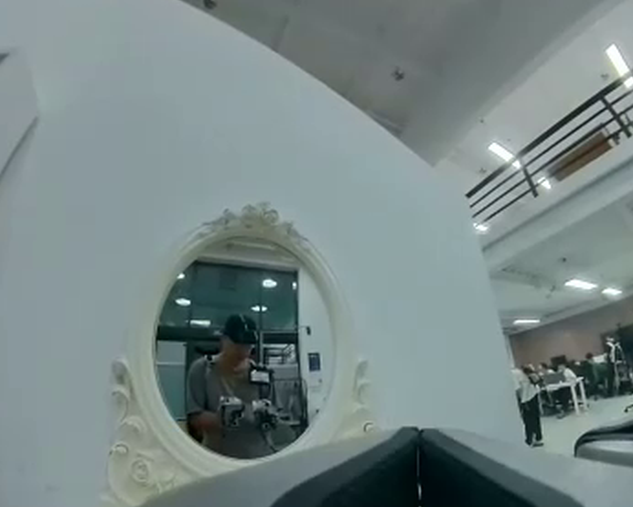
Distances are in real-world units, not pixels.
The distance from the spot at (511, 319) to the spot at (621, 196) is 311.3 cm.
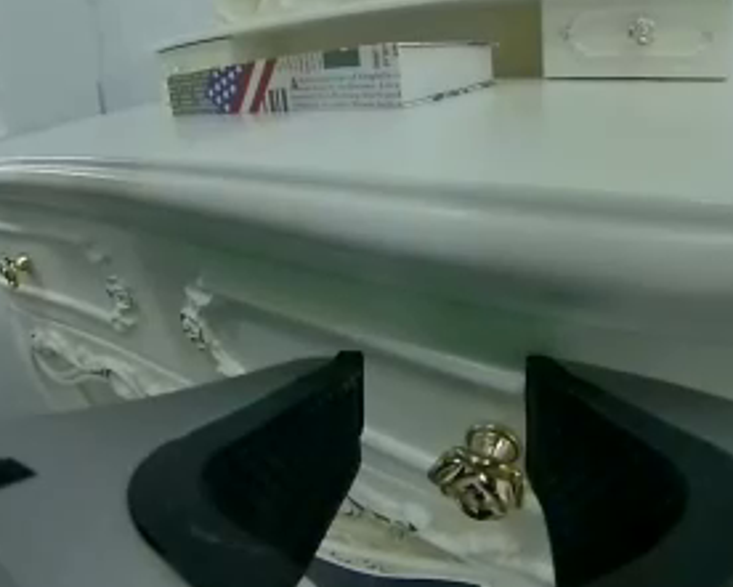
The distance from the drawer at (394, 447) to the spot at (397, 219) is 8.9 cm.
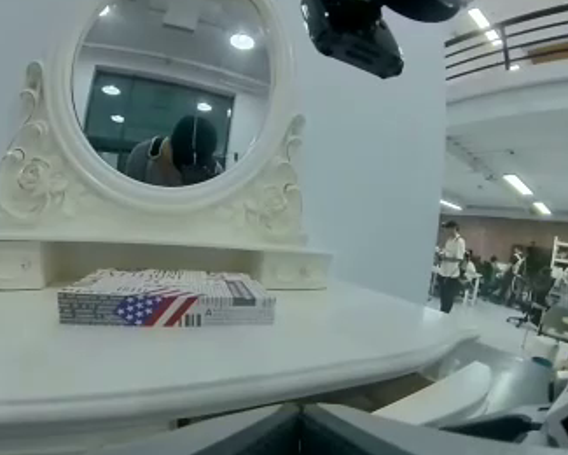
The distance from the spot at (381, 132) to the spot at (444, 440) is 91.4 cm.
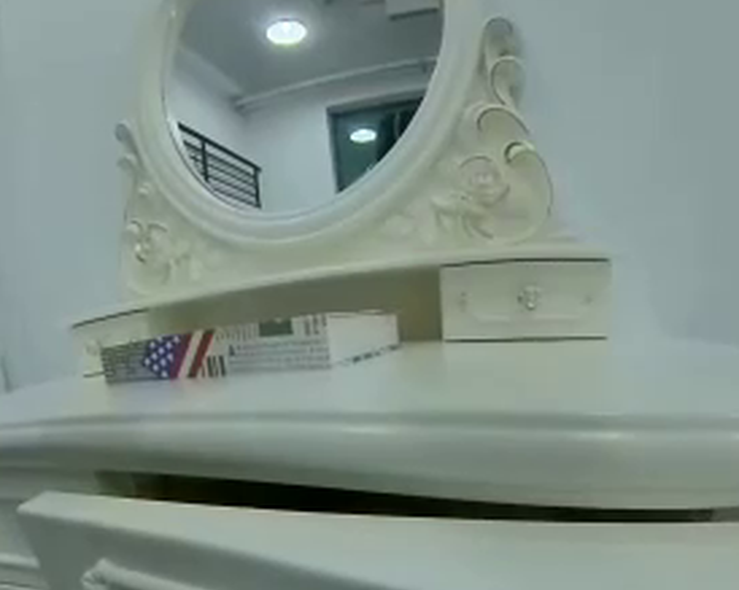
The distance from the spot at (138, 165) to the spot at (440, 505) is 72.6 cm.
